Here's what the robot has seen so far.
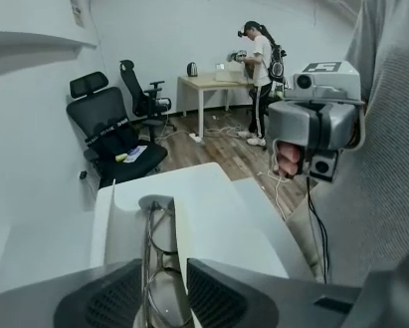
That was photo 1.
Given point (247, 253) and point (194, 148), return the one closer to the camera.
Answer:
point (247, 253)
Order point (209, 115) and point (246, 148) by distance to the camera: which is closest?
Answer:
point (246, 148)
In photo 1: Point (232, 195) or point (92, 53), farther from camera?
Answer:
point (92, 53)
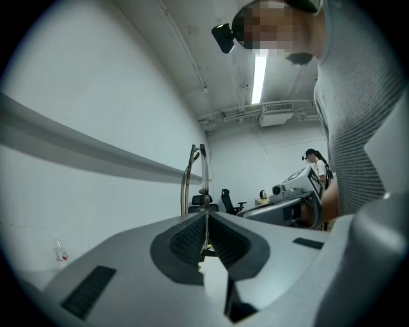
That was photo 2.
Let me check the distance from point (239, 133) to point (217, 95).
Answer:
1.44 m
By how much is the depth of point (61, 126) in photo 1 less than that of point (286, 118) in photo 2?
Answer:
1.34 m
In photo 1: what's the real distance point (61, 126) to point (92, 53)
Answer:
1.52 m
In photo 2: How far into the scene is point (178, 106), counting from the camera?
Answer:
1.54 m
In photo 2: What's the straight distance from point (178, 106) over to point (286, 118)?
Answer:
2.92 m
